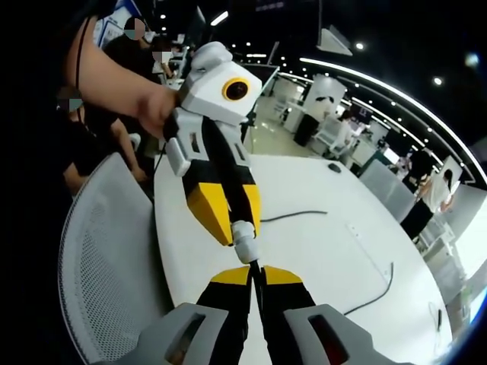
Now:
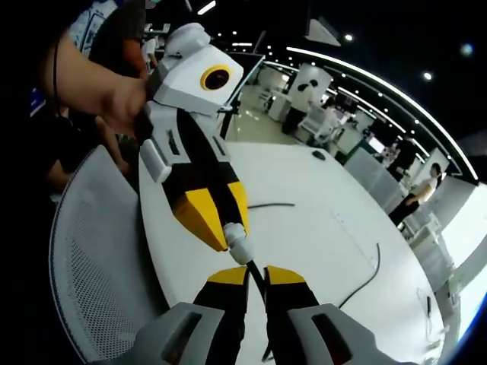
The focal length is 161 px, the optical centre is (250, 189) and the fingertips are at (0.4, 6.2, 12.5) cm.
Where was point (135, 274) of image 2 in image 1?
[144, 276]
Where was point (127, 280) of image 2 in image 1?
[136, 281]
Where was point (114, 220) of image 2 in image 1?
[127, 224]
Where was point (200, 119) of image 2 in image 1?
[224, 128]
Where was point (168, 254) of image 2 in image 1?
[179, 259]
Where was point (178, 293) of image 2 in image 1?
[186, 298]
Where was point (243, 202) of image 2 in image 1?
[256, 204]
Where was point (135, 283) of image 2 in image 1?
[143, 285]
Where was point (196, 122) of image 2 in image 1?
[220, 129]
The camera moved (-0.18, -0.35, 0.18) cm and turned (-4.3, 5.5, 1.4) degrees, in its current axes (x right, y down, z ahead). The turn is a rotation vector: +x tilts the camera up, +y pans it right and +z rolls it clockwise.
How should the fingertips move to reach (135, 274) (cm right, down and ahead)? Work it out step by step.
Same point in image 1: (144, 276)
Lens distortion: too large to triangulate
Estimated depth ≈ 19.8 cm
Right of the camera ≈ -20.3 cm
Down from the camera ≈ 14.9 cm
From the fingertips = (right, down, depth) − fingertips = (-20.3, 14.9, 19.8) − (0.4, 6.2, 12.5) = (-20.7, 8.7, 7.3) cm
Is that point where the fingertips would close? no
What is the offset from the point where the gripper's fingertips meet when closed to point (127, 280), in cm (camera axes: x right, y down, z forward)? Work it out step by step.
Same point in image 1: (136, 281)
Lens distortion: too large to triangulate
Estimated depth ≈ 17.2 cm
Right of the camera ≈ -20.1 cm
Down from the camera ≈ 14.8 cm
From the fingertips = (right, down, depth) − fingertips = (-20.1, 14.8, 17.2) − (0.4, 6.2, 12.5) = (-20.5, 8.6, 4.7) cm
Is that point where the fingertips would close? no
